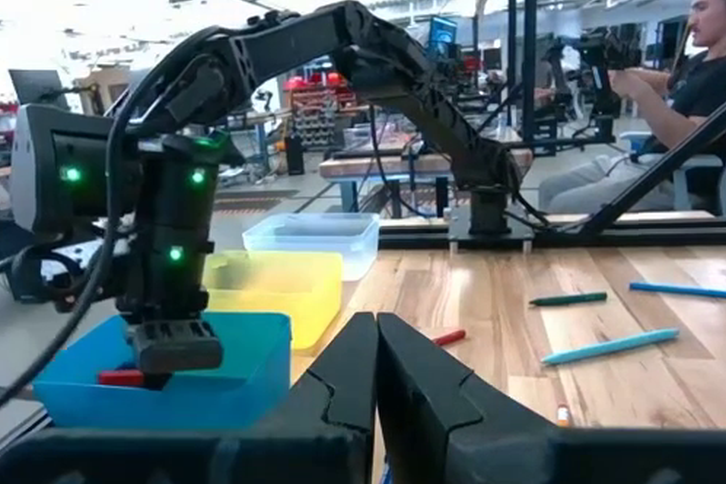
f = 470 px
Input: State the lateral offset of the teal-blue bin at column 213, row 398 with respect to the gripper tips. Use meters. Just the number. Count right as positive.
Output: -0.096
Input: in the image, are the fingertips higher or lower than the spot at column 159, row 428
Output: higher
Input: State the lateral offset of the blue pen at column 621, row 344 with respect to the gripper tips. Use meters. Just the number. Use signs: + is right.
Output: 0.253
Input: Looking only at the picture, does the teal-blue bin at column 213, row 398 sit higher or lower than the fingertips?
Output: lower
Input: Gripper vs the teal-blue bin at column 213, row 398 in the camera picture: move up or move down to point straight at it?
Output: down
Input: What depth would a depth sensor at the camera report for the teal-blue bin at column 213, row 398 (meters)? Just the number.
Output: 0.321
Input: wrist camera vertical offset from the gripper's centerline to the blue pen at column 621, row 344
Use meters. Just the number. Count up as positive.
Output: -0.173
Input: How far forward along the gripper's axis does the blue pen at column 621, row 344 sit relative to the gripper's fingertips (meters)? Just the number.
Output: 0.287
